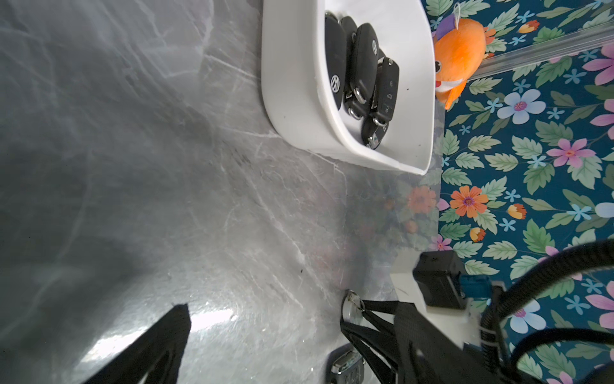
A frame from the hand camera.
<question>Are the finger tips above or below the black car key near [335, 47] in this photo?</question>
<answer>The finger tips appear below the black car key near [335, 47] in the photo.</answer>
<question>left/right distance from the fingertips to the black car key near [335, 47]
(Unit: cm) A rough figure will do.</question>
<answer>That's 3 cm to the right.</answer>
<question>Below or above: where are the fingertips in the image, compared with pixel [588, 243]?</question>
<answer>The fingertips appear below pixel [588, 243] in the image.</answer>
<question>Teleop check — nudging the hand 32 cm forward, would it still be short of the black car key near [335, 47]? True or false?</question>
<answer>false</answer>
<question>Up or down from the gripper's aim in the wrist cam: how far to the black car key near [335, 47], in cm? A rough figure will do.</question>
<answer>Should be 11 cm up.</answer>
